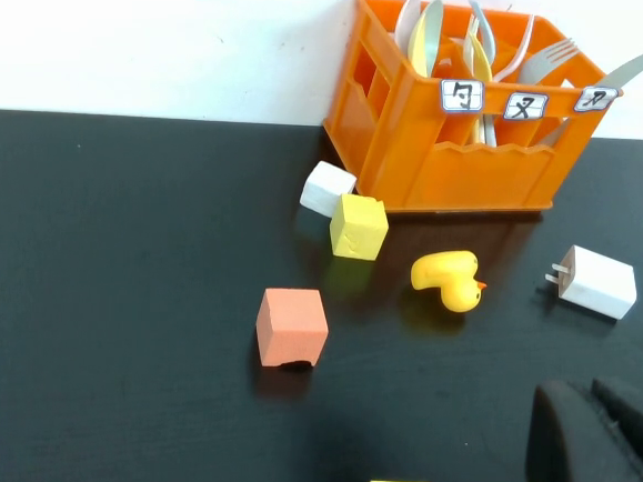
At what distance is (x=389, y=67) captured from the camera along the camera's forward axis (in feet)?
1.76

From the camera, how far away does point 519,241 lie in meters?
0.61

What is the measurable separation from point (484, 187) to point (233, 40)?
0.26 meters

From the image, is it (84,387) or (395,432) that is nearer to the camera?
(84,387)

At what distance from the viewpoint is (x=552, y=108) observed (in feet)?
1.84

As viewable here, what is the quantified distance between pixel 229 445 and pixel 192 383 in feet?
0.15

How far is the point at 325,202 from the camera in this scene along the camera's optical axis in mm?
559

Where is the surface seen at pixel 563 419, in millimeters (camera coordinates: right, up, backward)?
(34, -25, -95)

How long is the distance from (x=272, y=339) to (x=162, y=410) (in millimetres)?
77

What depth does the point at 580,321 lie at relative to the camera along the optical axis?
552 millimetres

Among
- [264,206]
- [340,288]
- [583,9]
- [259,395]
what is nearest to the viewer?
[259,395]

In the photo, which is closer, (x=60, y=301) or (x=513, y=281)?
(x=60, y=301)

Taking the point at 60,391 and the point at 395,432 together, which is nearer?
the point at 60,391

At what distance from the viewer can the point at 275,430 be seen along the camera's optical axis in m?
0.40

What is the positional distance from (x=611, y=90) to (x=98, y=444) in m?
0.47

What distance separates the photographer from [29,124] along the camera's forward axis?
0.55 meters

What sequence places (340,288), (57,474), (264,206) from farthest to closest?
(264,206) → (340,288) → (57,474)

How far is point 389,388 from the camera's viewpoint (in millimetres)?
449

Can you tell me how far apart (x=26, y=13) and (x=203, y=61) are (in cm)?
14.2

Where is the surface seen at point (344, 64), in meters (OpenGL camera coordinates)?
(0.021, 0.161, -0.618)

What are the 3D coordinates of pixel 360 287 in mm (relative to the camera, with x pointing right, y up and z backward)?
(30, -36, -514)

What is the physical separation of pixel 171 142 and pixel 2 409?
0.29 metres

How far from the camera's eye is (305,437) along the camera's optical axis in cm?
40.3
